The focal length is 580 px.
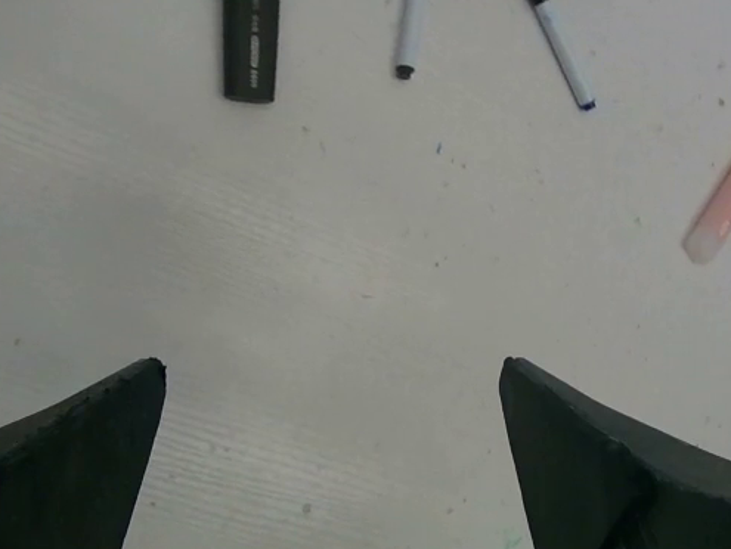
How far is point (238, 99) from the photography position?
270mm

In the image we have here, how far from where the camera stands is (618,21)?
37.3 cm

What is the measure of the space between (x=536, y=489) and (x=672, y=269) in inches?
13.07

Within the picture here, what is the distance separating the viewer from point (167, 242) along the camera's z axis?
10.25 inches

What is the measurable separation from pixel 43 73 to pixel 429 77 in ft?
0.618

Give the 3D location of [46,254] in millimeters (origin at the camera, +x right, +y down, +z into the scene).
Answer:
(-134, -8, 240)

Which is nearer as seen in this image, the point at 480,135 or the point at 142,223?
the point at 142,223

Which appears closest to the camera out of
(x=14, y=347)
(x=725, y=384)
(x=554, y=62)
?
(x=14, y=347)

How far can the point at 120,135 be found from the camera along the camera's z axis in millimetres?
252

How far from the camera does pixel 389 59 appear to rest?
30.5 cm

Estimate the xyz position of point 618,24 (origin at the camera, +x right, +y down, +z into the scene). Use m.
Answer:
(0.166, -0.165, 0.373)

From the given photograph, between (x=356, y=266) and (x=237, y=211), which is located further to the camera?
(x=356, y=266)

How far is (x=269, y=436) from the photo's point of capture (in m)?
0.281

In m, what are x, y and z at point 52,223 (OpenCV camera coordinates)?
(-0.132, -0.022, 0.241)

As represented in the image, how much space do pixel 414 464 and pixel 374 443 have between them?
0.092 feet

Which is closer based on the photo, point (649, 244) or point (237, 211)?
point (237, 211)

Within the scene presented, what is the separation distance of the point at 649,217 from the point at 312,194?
0.785 ft

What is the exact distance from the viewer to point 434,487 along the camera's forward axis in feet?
1.050

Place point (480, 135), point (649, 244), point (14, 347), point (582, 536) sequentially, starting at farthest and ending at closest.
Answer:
point (649, 244), point (480, 135), point (14, 347), point (582, 536)

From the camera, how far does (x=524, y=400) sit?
12.8 centimetres

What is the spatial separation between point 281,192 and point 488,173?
124 mm

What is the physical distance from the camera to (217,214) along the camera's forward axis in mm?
269
